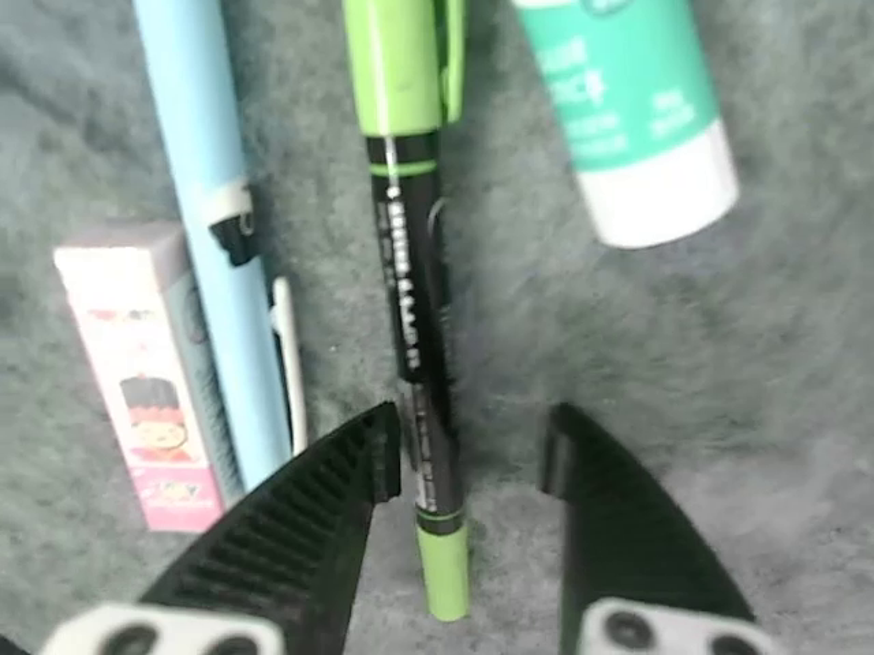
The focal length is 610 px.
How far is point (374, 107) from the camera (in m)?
0.084
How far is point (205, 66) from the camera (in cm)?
8.7
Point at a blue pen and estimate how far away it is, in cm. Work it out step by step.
Pixel: (183, 33)
Opposite edges: (189, 246), (253, 232)
Apparent size = √((253 - 189)² + (246 - 232)²) = 66 px
True size ≈ 1.0 cm
Distance = focal length × true size / apparent size = 610 × 1.0 / 66 = 9.2 cm
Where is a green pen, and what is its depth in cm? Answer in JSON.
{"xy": [407, 74], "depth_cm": 8.1}
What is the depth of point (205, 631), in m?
0.071
